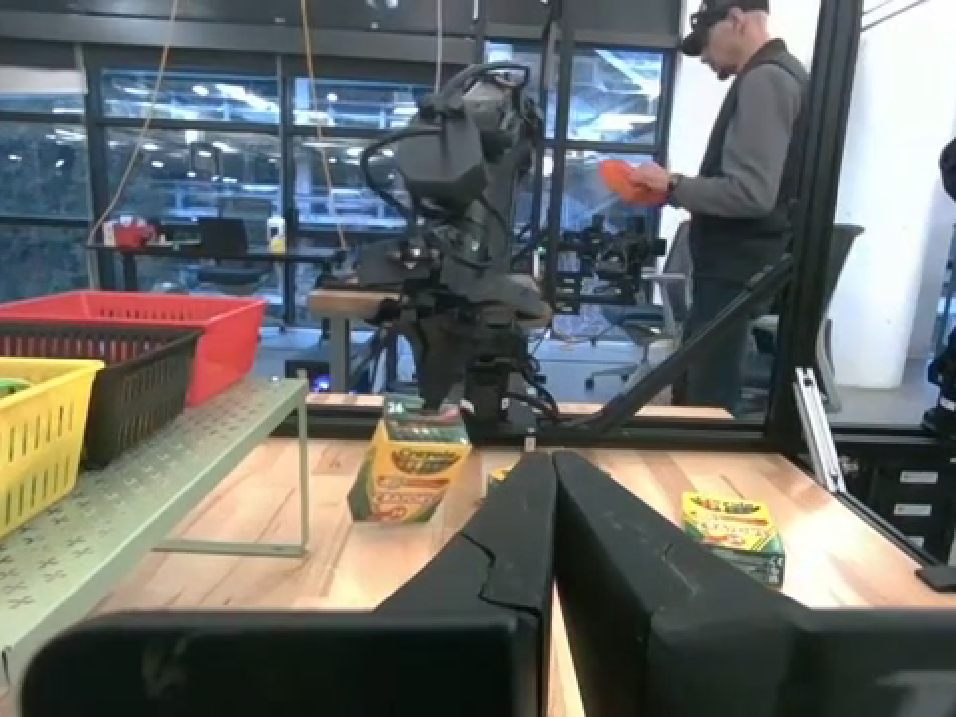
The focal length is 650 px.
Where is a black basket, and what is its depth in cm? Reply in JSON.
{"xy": [118, 419], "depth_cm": 30.6}
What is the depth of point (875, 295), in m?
3.55
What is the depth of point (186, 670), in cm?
3.5
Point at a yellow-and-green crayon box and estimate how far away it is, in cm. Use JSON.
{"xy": [415, 461], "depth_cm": 51.9}
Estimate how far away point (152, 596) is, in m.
0.44
